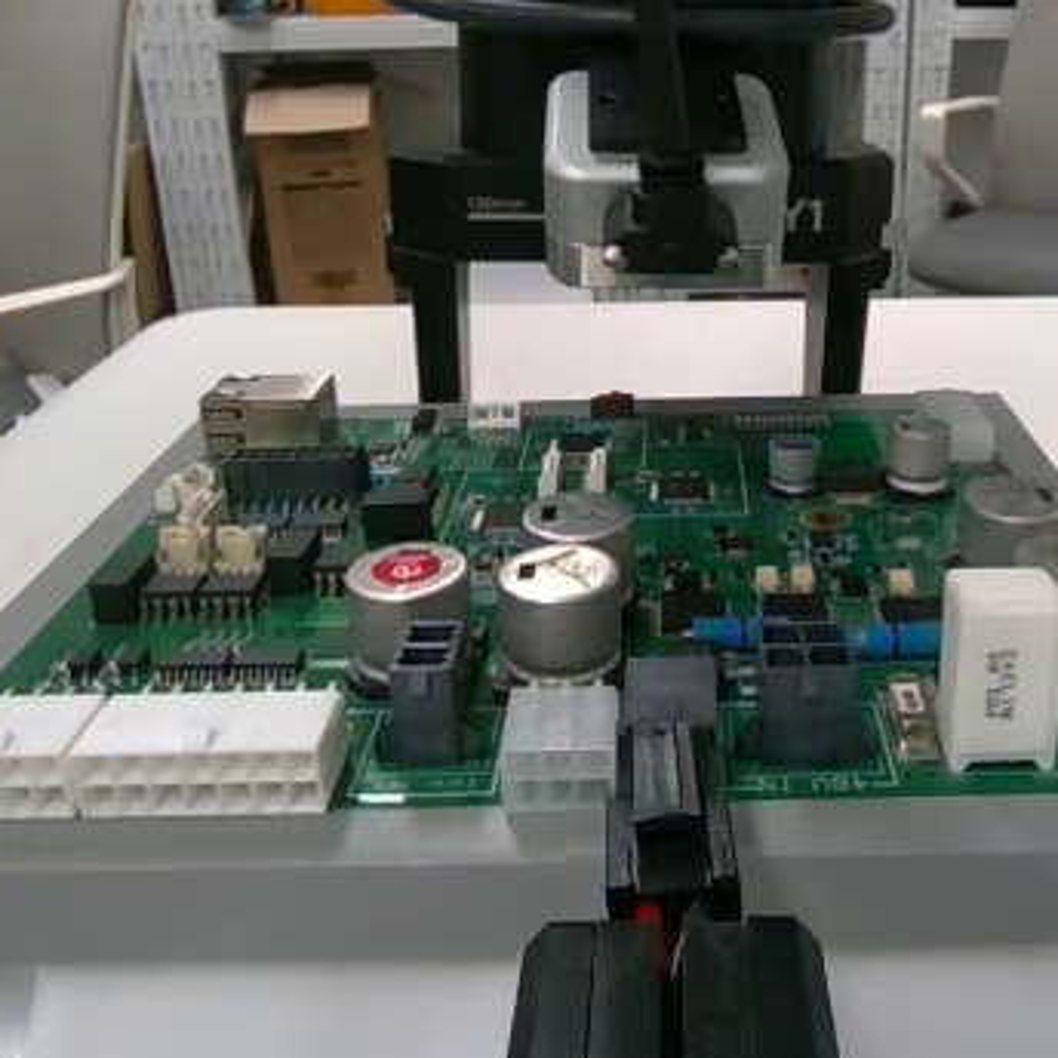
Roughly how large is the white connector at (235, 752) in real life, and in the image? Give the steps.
Physical size ≈ 3.4 cm
Opposite edges: (68, 758), (345, 749)
Size in pixels = √((345 - 68)² + (758 - 749)²) = 277 px
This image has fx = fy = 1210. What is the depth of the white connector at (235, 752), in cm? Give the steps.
Distance from the camera = focal length · physical size / size in pixels = 1210 · 3.4 / 277 = 14.9 cm
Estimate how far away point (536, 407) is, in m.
0.285
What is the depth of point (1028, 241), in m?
2.020
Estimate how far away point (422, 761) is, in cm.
16.3
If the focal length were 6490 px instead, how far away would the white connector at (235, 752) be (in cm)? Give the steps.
Distance from the camera = focal length · physical size / size in pixels = 6490 · 3.4 / 277 = 79.7 cm
